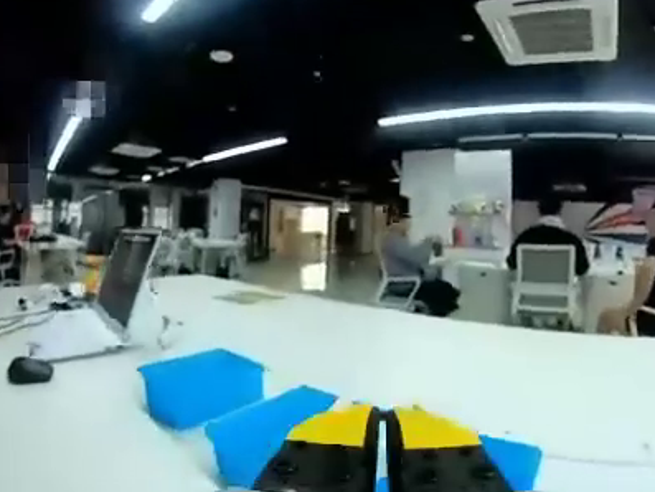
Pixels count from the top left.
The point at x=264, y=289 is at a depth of 146.2 cm.
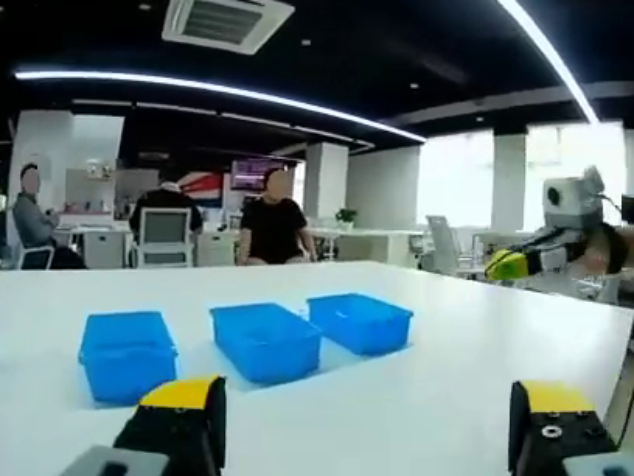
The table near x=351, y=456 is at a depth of 24.2 cm.
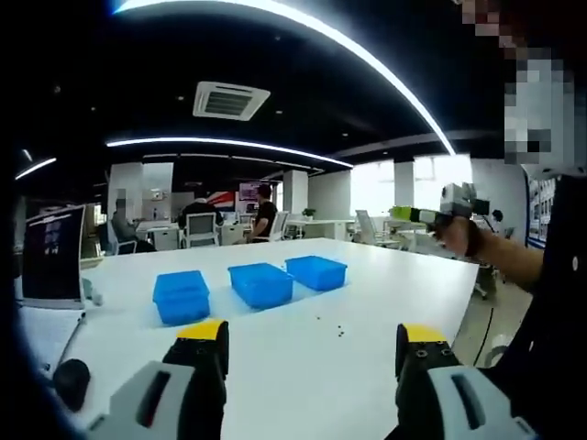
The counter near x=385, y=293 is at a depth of 45.9 cm.
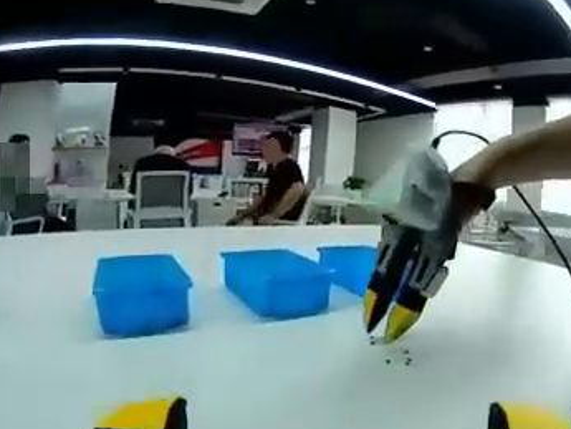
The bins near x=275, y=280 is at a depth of 43.1 cm.
